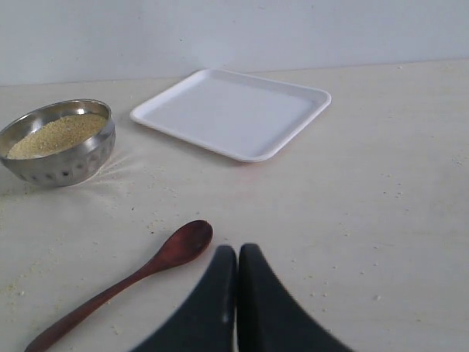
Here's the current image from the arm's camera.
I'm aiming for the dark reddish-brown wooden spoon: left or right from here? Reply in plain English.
Pretty sure it's left.

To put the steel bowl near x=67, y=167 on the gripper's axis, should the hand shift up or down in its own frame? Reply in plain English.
For pointing at the steel bowl near x=67, y=167, the required vertical shift in gripper coordinates is down.

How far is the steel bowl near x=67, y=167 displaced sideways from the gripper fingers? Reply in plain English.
Roughly 18.6 cm to the left for the steel bowl.

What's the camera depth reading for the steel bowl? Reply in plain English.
Roughly 42.7 cm.

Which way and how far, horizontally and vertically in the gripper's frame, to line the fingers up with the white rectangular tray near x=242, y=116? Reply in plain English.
To center the white rectangular tray near x=242, y=116 on the tool axis, the gripper moves 1.0 cm to the right and 4.8 cm down.

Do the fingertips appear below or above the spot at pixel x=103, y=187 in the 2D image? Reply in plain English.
The fingertips appear below the spot at pixel x=103, y=187 in the 2D image.

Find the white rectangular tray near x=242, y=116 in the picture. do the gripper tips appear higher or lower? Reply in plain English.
The gripper tips are lower in the picture.

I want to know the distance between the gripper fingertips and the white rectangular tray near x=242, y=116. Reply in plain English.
The white rectangular tray is 44.5 cm away.

